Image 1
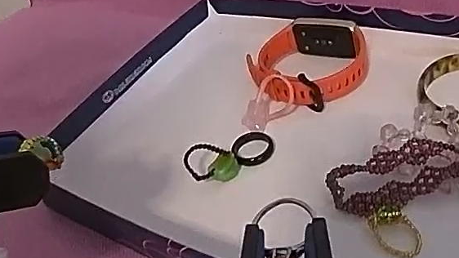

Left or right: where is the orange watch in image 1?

Right.

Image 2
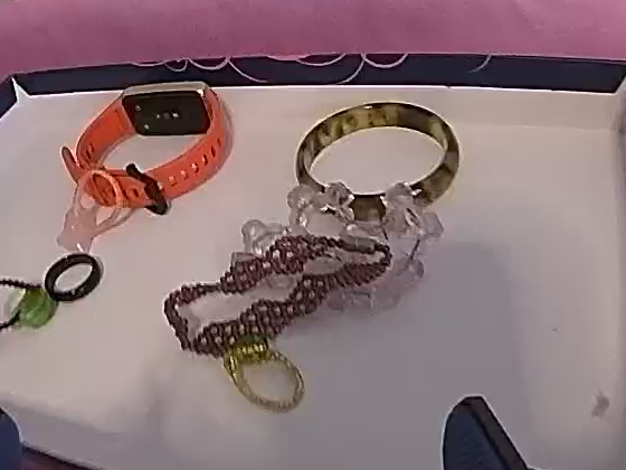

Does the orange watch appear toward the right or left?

Left.

